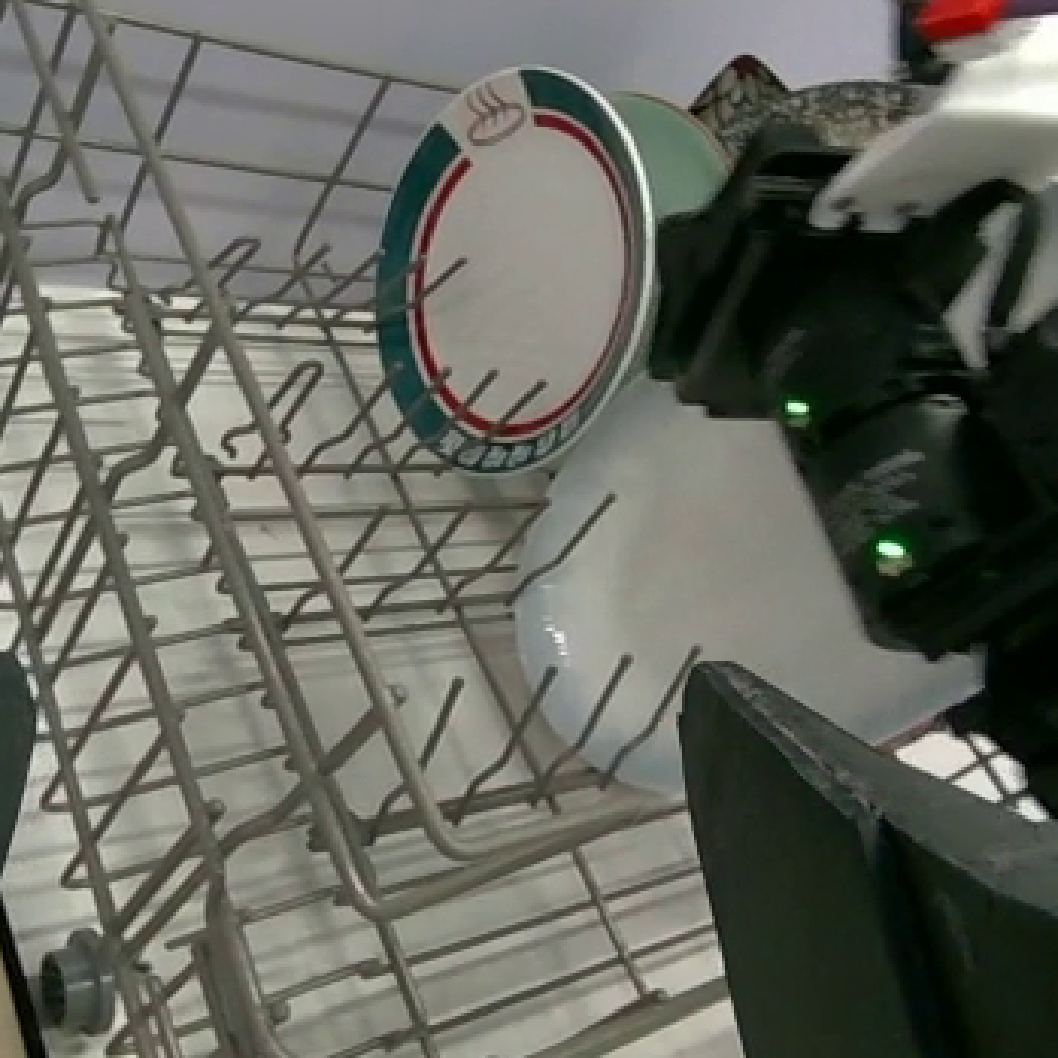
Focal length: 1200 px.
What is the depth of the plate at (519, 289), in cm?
58.8
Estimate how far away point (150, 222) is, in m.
0.621
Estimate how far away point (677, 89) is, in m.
0.714
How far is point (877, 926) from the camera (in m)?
0.088
